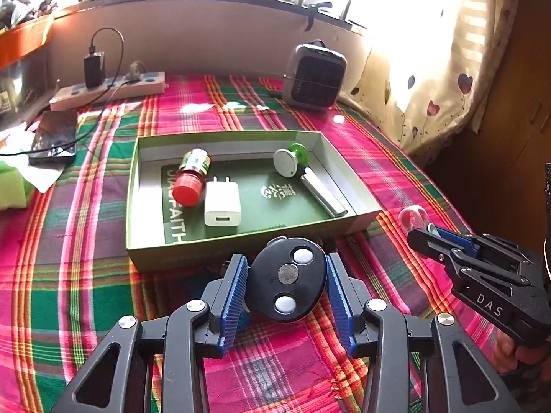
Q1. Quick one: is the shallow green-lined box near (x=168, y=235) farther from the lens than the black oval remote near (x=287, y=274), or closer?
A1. farther

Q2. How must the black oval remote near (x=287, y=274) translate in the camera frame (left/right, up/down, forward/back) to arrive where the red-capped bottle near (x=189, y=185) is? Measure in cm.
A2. left: 8.6; up: 4.9; forward: 9.0

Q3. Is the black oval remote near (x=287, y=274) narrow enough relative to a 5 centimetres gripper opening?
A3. yes

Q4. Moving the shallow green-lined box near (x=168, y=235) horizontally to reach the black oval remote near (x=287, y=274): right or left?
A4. right

